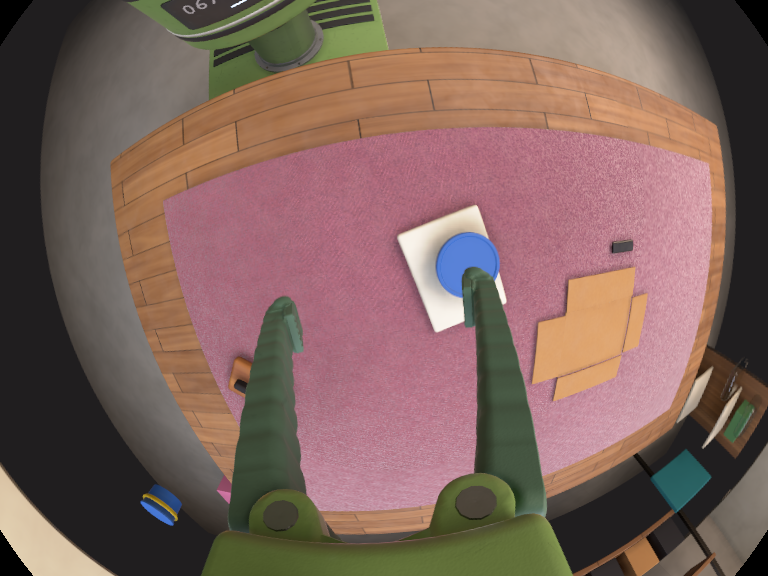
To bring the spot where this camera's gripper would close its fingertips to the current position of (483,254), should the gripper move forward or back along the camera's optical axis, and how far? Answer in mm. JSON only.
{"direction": "forward", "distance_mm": 154}

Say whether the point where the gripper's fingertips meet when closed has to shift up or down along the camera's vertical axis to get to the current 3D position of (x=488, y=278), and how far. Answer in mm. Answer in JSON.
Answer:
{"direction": "up", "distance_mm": 21}

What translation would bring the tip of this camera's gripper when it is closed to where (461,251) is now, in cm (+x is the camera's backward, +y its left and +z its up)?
(-15.2, -11.7, 6.7)

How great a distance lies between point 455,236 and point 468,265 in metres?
0.05

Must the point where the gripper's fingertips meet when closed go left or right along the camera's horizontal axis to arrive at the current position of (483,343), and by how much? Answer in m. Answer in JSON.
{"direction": "right", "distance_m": 0.050}

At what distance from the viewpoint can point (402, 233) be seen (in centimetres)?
41.7

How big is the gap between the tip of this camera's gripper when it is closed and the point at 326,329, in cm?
26.5

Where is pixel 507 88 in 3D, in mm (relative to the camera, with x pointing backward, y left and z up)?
(-359, -218, 353)

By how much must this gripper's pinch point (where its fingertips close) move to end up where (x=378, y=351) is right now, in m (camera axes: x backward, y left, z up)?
(-0.251, 0.006, -0.101)

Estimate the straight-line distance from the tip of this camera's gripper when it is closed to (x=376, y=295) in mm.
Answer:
222

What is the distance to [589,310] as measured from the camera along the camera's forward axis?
46.3 cm

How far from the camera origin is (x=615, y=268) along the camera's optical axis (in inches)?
17.41

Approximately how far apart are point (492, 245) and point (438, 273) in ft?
0.30

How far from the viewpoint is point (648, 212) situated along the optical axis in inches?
15.93

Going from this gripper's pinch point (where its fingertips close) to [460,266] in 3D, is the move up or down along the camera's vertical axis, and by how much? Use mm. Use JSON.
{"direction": "up", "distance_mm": 45}

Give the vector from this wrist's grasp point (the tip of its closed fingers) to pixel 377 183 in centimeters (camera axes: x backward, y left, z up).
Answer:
(-17.1, 0.6, 17.6)

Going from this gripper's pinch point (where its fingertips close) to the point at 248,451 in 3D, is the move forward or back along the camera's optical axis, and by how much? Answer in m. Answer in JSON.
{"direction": "back", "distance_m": 0.163}

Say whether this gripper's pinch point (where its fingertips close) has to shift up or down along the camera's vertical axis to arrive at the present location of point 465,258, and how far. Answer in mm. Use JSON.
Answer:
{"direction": "up", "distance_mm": 57}

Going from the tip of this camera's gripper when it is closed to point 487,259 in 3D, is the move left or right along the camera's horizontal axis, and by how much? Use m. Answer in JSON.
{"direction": "right", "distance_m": 0.159}

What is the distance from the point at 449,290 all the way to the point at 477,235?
0.09 meters
